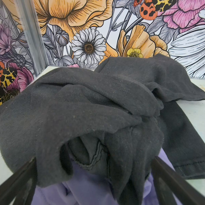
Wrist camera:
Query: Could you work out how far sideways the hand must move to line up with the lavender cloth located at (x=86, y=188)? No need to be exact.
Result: left 8 millimetres
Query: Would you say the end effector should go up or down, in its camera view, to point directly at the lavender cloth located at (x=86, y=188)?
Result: down
